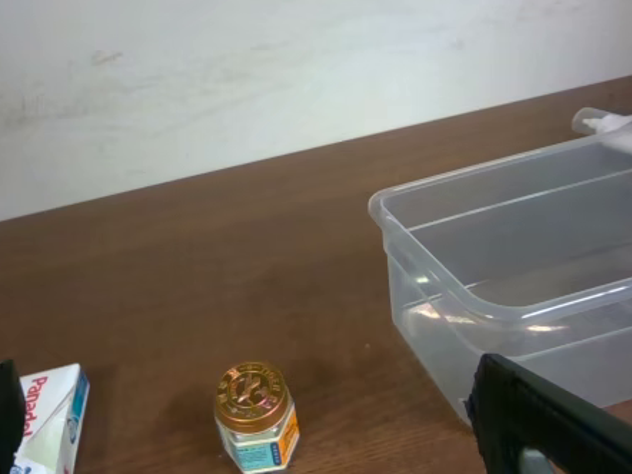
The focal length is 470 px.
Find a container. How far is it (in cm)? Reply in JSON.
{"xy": [255, 404], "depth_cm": 23.6}
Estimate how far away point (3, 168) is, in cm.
58.3
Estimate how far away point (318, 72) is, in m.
0.60
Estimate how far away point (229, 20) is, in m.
0.55
